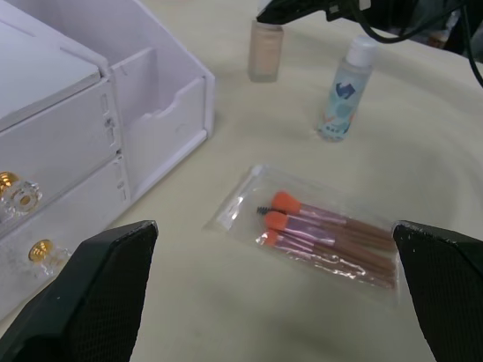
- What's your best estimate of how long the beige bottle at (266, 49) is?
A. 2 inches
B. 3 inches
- B
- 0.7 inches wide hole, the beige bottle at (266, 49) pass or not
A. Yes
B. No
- B
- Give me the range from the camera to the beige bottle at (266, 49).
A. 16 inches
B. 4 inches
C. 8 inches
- A
